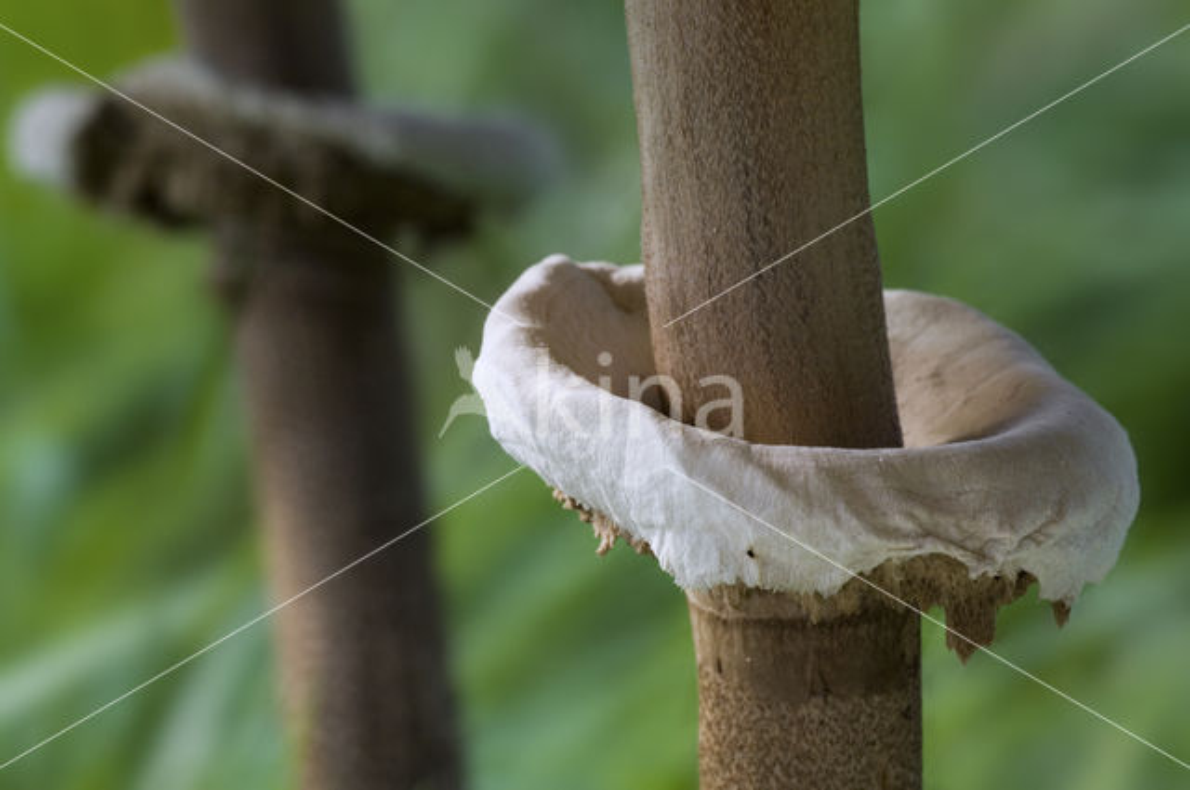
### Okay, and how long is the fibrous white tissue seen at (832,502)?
3.6 centimetres

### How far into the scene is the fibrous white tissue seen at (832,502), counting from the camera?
12.8 centimetres

